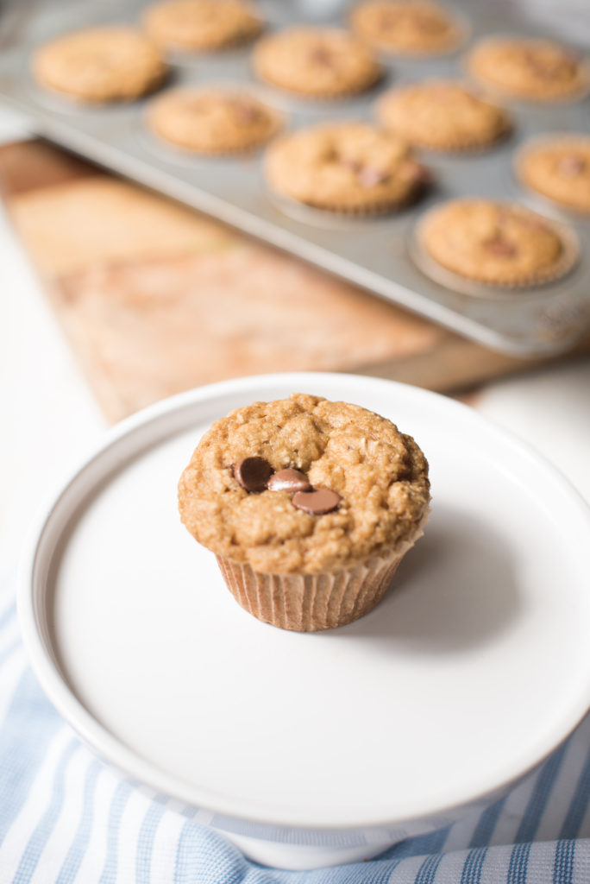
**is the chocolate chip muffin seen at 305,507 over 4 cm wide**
Yep

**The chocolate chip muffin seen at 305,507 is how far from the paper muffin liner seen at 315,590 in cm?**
Around 2.5 cm, point to point.

